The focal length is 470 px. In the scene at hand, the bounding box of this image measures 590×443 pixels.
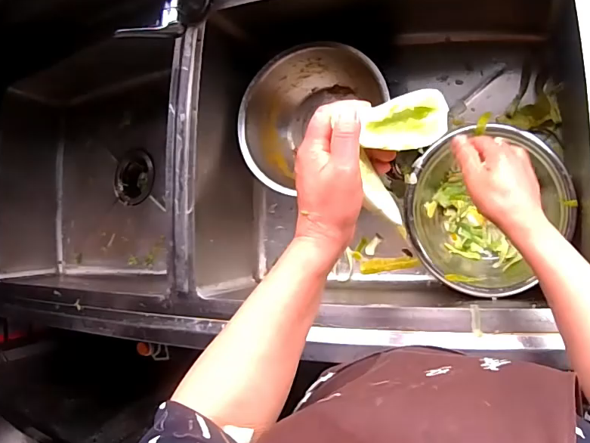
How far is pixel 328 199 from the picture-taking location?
0.36 m

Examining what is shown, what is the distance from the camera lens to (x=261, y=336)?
0.34 metres

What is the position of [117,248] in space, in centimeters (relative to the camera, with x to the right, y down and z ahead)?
(-38.8, 5.1, 95.7)

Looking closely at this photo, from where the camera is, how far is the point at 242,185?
29.95 inches

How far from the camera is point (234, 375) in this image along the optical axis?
0.33 metres

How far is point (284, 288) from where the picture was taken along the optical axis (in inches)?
14.08

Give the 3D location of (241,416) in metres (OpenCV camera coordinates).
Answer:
(-0.045, 0.146, 0.331)

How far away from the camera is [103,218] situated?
974mm

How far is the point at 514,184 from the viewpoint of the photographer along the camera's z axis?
39.3 cm

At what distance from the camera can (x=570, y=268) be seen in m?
0.34

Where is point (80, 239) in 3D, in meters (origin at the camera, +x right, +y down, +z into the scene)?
(-0.513, 0.032, 1.017)

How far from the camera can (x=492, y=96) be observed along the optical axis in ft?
2.19
